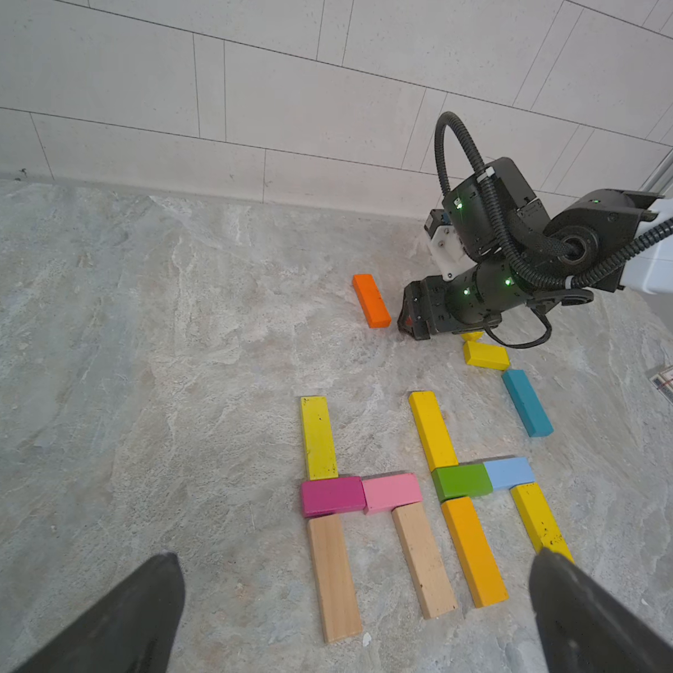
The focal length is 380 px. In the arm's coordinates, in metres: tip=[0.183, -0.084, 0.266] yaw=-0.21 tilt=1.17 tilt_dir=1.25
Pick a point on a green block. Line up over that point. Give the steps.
Green block: pixel (461, 480)
Going straight down, the gripper lands at: (274, 644)
Error right in the image ≈ 0.177 m
Error up in the image ≈ 0.133 m
Image right, in the arm's axes = (cos(yaw), sin(yaw)) = (cos(-0.21), sin(-0.21)) = (0.978, -0.208)
Image up, in the arm's axes = (-sin(yaw), cos(yaw)) = (0.208, 0.978)
Move = error right × image right + error up × image up = 0.177 × (0.978, -0.208) + 0.133 × (0.208, 0.978) = (0.201, 0.093) m
Target = tip + move = (0.183, -0.084) + (0.201, 0.093) = (0.384, 0.009) m
Length of the move = √(0.201² + 0.093²) = 0.221 m
Lined up before the move (within 0.02 m)? 0.221 ≥ 0.02, so no
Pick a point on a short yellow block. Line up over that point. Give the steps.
Short yellow block: pixel (432, 428)
Going straight down, the gripper lands at: (274, 644)
Error right in the image ≈ 0.149 m
Error up in the image ≈ 0.186 m
Image right, in the arm's axes = (cos(yaw), sin(yaw)) = (cos(-0.21), sin(-0.21)) = (0.978, -0.208)
Image up, in the arm's axes = (-sin(yaw), cos(yaw)) = (0.208, 0.978)
Move = error right × image right + error up × image up = 0.149 × (0.978, -0.208) + 0.186 × (0.208, 0.978) = (0.184, 0.151) m
Target = tip + move = (0.183, -0.084) + (0.184, 0.151) = (0.367, 0.067) m
Length of the move = √(0.184² + 0.151²) = 0.238 m
Lined up before the move (within 0.02 m)? 0.238 ≥ 0.02, so no
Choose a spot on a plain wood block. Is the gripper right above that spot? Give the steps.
Plain wood block: pixel (342, 622)
Going straight down, the gripper lands at: (274, 644)
Error right in the image ≈ 0.052 m
Error up in the image ≈ 0.013 m
Image right, in the arm's axes = (cos(yaw), sin(yaw)) = (cos(-0.21), sin(-0.21)) = (0.978, -0.208)
Image up, in the arm's axes = (-sin(yaw), cos(yaw)) = (0.208, 0.978)
Move = error right × image right + error up × image up = 0.052 × (0.978, -0.208) + 0.013 × (0.208, 0.978) = (0.054, 0.002) m
Target = tip + move = (0.183, -0.084) + (0.054, 0.002) = (0.237, -0.082) m
Length of the move = √(0.054² + 0.002²) = 0.054 m
Lined up (within 0.02 m)? 0.054 ≥ 0.02, so no
